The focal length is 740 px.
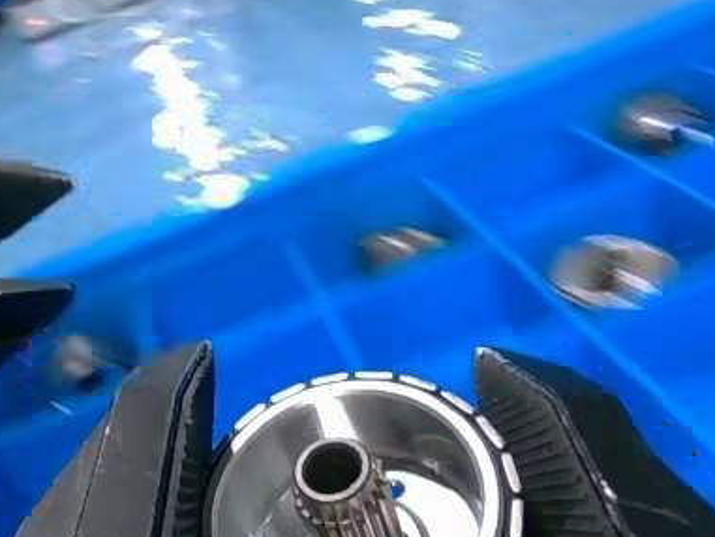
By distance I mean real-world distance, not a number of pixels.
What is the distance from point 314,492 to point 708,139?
0.771 ft

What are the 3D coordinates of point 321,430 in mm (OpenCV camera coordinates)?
(-4, 20, 89)

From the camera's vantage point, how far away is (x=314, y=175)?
0.26 meters

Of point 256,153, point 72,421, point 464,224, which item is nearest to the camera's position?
point 72,421

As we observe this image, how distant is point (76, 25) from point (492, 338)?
784 mm

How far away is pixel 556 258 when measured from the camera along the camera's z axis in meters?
0.24

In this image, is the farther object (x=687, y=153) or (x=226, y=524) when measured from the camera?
(x=687, y=153)

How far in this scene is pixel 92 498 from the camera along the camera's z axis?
6.4cm

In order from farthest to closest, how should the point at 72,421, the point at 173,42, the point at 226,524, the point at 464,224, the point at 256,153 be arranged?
the point at 173,42 > the point at 256,153 > the point at 464,224 > the point at 72,421 > the point at 226,524

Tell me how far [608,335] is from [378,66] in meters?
0.32

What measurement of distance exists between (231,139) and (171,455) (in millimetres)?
395

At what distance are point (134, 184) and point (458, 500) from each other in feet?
1.25

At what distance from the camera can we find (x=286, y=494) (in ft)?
0.28

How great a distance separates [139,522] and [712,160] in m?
0.23

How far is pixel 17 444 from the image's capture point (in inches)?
7.98

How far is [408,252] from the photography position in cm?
25.7

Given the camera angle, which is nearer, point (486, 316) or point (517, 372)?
point (517, 372)

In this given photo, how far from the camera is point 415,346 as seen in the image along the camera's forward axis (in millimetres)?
232

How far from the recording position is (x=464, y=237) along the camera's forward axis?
0.26 metres

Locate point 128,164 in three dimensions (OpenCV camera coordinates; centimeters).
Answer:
(-14.5, -6.7, 46.0)

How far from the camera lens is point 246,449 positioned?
83 mm

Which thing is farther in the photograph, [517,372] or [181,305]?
[181,305]

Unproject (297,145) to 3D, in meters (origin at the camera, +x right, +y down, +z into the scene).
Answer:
(-0.034, -0.068, 0.415)
